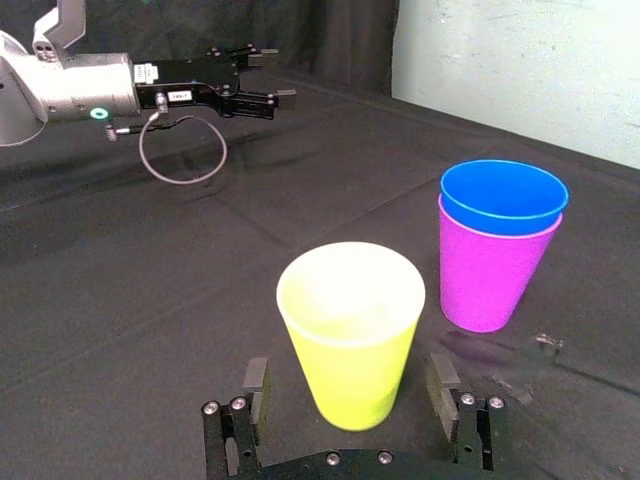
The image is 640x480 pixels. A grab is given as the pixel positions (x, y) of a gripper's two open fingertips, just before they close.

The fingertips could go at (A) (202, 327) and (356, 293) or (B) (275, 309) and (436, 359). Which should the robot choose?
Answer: B

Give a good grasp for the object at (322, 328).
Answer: [[261, 333], [441, 329]]

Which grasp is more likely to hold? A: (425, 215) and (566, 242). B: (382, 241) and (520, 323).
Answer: A

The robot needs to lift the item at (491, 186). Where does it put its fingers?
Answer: [[417, 217], [574, 247]]

